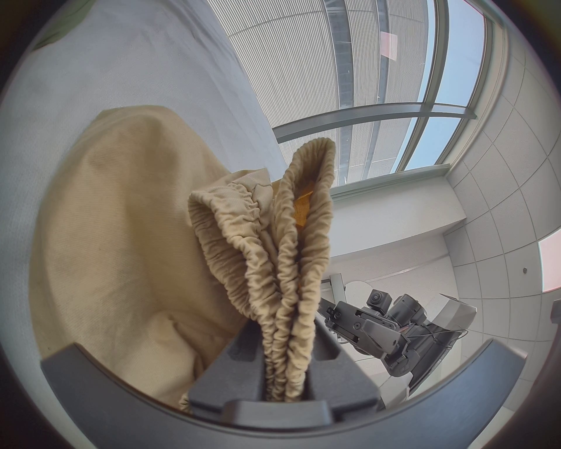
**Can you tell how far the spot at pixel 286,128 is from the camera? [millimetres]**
Its depth is about 1215 millimetres.

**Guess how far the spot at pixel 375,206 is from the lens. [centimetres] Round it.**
183 centimetres.

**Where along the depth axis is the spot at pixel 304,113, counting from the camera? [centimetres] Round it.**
Depth: 114 centimetres.

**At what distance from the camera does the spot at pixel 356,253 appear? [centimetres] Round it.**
Depth: 189 centimetres.

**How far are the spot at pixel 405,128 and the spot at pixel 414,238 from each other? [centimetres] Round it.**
Looks like 152 centimetres.

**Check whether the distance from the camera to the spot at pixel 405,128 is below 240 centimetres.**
Yep

